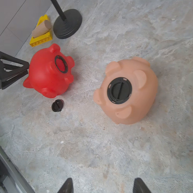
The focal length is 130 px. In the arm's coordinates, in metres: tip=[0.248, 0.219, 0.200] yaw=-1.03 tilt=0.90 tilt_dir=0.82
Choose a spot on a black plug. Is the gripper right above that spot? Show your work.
Black plug: at (58, 106)
Where the gripper would land: (134, 173)
Offset right in the image ≈ -0.202 m
Offset up in the image ≈ 0.160 m
Image right, in the arm's axes = (cos(yaw), sin(yaw)) = (cos(-1.03), sin(-1.03)) = (0.515, -0.857)
Image up, in the arm's axes = (-sin(yaw), cos(yaw)) = (0.857, 0.515)
Move = offset right * image right + offset up * image up = -0.202 * (0.515, -0.857) + 0.160 * (0.857, 0.515) = (0.033, 0.256) m
Goal = tip + move = (0.248, 0.219) + (0.033, 0.256) = (0.281, 0.475) m
Distance to move = sqrt(0.033^2 + 0.256^2) = 0.258 m
Lined up (within 0.02 m)? 0.258 >= 0.02, so no
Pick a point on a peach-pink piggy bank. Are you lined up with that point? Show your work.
Peach-pink piggy bank: at (125, 91)
Where the gripper would land: (134, 173)
Offset right in the image ≈ 0.007 m, ignoring height (the point only appears left of the landing spot because of the viewpoint)
Offset up in the image ≈ 0.120 m
Image right, in the arm's axes = (cos(yaw), sin(yaw)) = (cos(-1.03), sin(-1.03)) = (0.515, -0.857)
Image up, in the arm's axes = (-sin(yaw), cos(yaw)) = (0.857, 0.515)
Move = offset right * image right + offset up * image up = 0.007 * (0.515, -0.857) + 0.120 * (0.857, 0.515) = (0.106, 0.056) m
Goal = tip + move = (0.248, 0.219) + (0.106, 0.056) = (0.354, 0.275) m
Distance to move = sqrt(0.106^2 + 0.056^2) = 0.120 m
Lined up (within 0.02 m)? 0.120 >= 0.02, so no
